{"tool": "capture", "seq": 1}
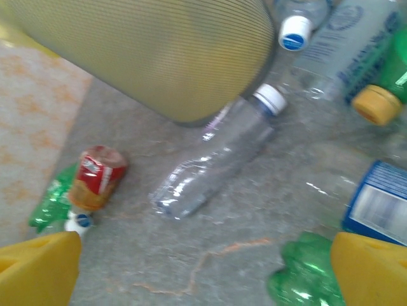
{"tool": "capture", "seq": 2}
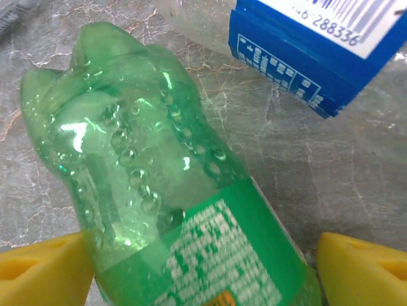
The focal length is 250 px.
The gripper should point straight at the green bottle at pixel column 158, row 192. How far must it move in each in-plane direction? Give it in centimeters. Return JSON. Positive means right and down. {"right_cm": -1.4, "down_cm": -3.2}
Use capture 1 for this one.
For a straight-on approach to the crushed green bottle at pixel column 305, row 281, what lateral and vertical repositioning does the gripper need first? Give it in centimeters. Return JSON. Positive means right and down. {"right_cm": 6.6, "down_cm": 7.7}
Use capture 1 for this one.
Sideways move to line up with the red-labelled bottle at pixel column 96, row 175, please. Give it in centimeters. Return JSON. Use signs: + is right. {"right_cm": -16.4}
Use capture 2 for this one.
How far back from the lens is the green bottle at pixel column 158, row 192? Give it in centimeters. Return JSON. {"result_cm": 7.0}
